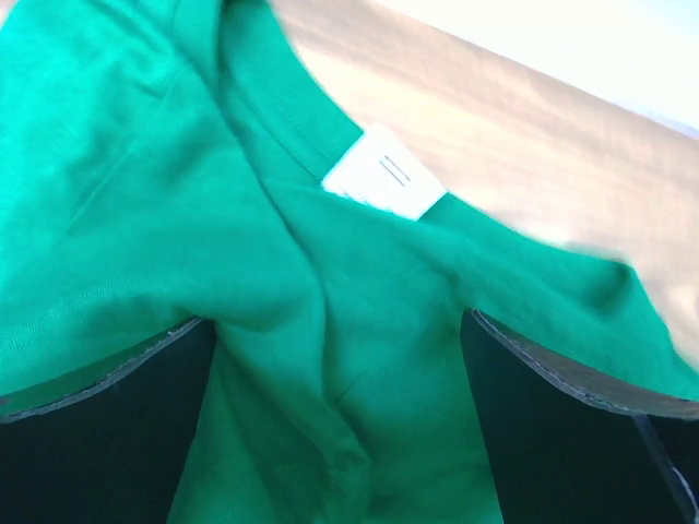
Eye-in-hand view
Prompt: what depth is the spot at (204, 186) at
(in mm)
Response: 147 mm

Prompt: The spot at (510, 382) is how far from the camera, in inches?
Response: 4.1 in

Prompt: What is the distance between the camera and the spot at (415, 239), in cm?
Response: 15.1 cm

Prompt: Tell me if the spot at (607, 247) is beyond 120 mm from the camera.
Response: Yes

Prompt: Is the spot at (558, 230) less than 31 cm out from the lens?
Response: Yes

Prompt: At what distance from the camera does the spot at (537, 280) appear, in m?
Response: 0.154 m

